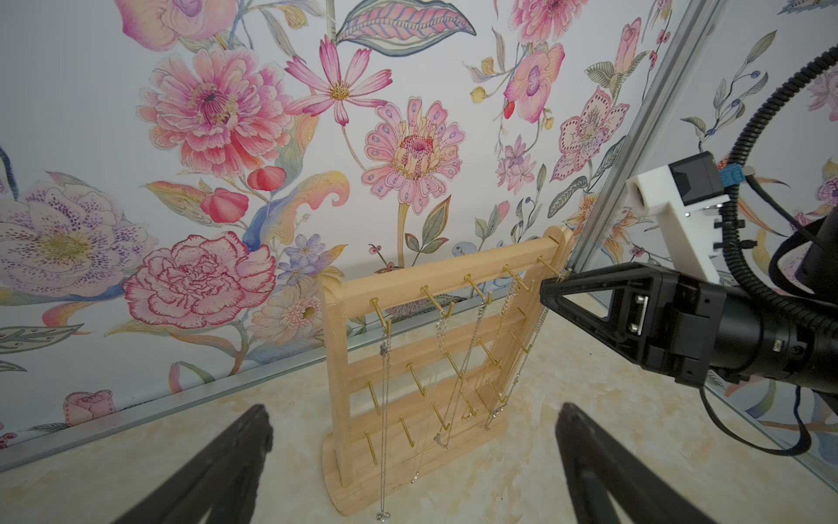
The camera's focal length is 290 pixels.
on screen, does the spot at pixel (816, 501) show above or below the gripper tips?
below
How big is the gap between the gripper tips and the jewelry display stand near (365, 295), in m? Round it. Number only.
0.11
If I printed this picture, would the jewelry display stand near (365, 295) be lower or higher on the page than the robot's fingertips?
higher
